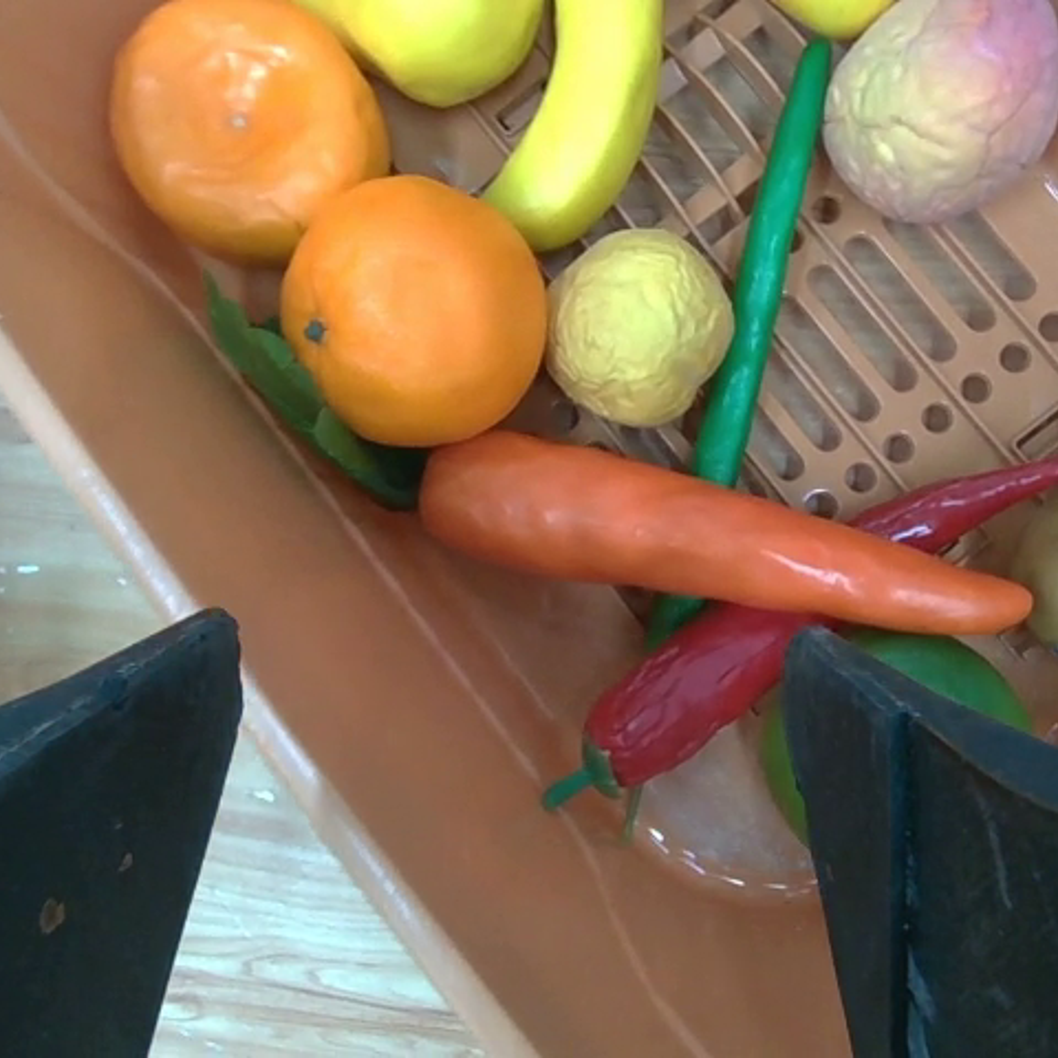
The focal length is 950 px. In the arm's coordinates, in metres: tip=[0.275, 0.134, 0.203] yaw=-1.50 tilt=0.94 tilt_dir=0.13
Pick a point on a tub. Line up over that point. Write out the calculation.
Tub: at (128, 483)
Spot straight below the gripper: (574, 606)
Offset right in the image ≈ -0.077 m
Offset up in the image ≈ 0.029 m
Image right, in the arm's axes = (cos(yaw), sin(yaw)) = (cos(-1.50), sin(-1.50)) = (0.071, -0.997)
Image up, in the arm's axes = (-sin(yaw), cos(yaw)) = (0.997, 0.071)
Move = offset right * image right + offset up * image up = -0.077 * (0.071, -0.997) + 0.029 * (0.997, 0.071) = (0.023, 0.079) m
Goal = tip + move = (0.275, 0.134) + (0.023, 0.079) = (0.298, 0.213) m
Distance to move = sqrt(0.023^2 + 0.079^2) = 0.082 m
Lined up to begin with (within 0.02 m)? 0.082 >= 0.02, so no
